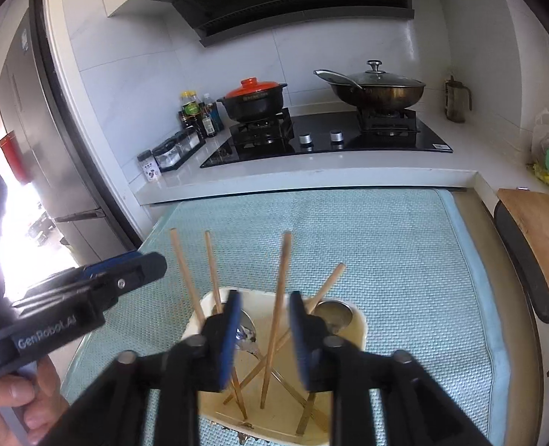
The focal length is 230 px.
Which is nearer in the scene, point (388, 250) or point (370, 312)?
point (370, 312)

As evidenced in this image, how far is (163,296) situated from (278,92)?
684mm

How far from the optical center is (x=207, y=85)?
0.946 metres

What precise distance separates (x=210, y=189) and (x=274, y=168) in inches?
7.36

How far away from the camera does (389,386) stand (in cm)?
5.3

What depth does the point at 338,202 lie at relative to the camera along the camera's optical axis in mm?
492

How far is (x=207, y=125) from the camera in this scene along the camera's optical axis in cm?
96.7

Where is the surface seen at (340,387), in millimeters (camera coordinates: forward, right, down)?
(50, 19, 45)

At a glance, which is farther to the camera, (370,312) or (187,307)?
(187,307)

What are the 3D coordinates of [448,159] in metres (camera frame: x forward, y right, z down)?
(0.444, 0.435, -0.164)

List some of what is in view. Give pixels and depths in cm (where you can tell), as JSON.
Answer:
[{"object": "cream utensil holder", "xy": [358, 327], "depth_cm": 16.6}, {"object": "fridge", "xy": [40, 133]}, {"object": "light blue mat", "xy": [380, 246], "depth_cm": 37.9}]

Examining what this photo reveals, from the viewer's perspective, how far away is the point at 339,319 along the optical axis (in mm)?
179

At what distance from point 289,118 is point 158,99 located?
21.82 inches

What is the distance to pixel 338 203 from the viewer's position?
0.489m

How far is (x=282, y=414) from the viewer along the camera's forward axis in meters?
0.203

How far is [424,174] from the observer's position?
1.450 ft

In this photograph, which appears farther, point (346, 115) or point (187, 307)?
point (346, 115)

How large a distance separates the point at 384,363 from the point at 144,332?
41.2cm
